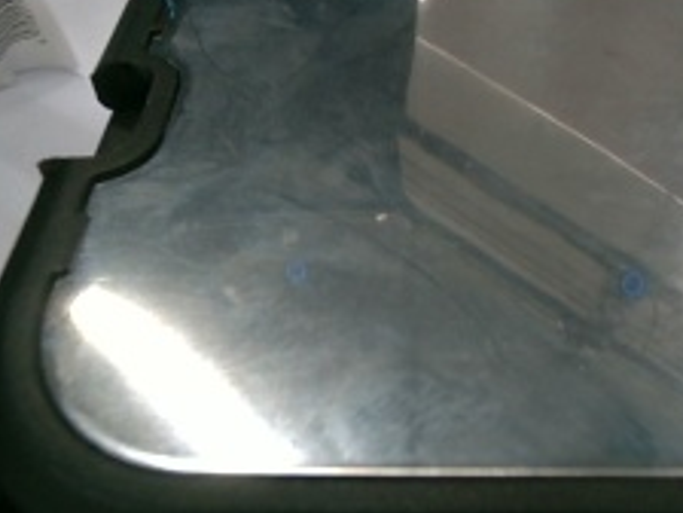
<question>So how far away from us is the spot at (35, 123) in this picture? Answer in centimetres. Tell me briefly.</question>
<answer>The estimated depth of the spot at (35, 123) from the camera is 26 centimetres.</answer>
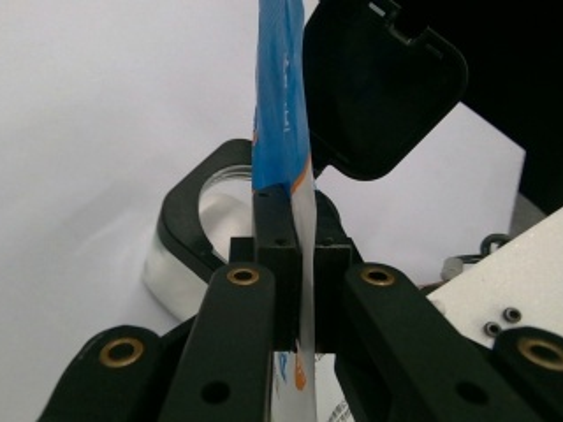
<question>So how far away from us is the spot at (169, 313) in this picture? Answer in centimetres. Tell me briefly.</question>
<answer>The estimated depth of the spot at (169, 313) from the camera is 22 centimetres.</answer>
